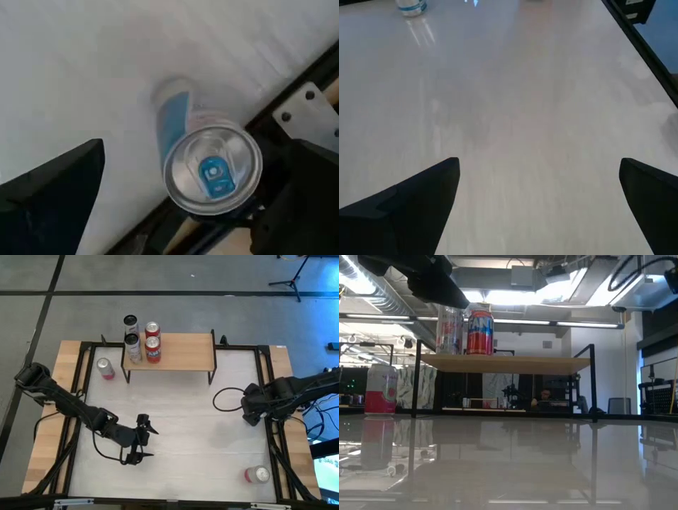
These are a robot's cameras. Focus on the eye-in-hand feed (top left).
[INFO] end effector to the silver-blue can at [210, 168] axial: 5.4 centimetres
[INFO] the silver-blue can at [210, 168] lateral displacement: right: 1.3 centimetres
